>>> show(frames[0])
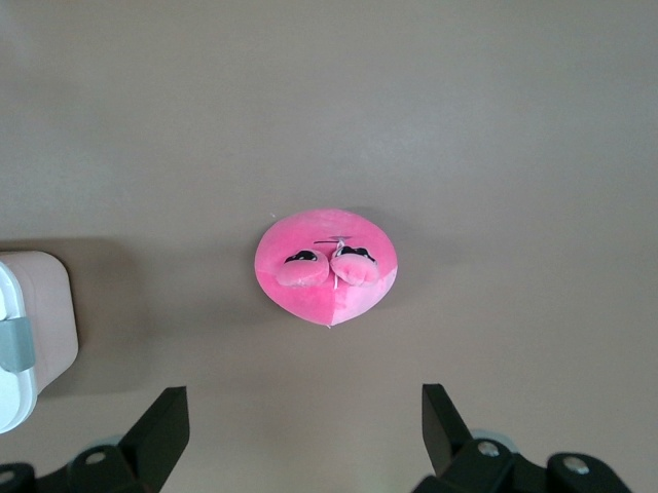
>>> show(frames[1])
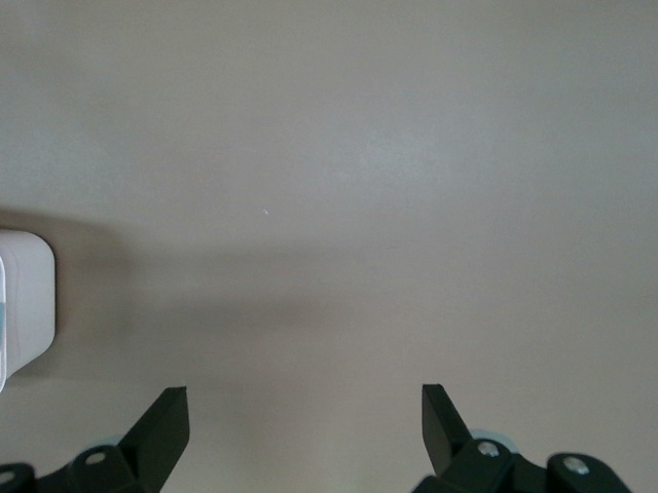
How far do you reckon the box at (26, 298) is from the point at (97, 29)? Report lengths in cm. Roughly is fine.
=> 39cm
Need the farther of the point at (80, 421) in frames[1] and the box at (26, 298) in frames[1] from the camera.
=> the point at (80, 421) in frames[1]
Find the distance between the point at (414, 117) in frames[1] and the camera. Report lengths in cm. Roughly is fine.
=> 58cm
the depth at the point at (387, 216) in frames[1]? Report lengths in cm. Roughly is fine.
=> 60cm
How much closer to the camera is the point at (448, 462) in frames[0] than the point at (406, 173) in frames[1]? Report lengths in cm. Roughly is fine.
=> 47cm
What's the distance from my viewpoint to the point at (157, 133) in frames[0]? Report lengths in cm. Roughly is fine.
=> 59cm
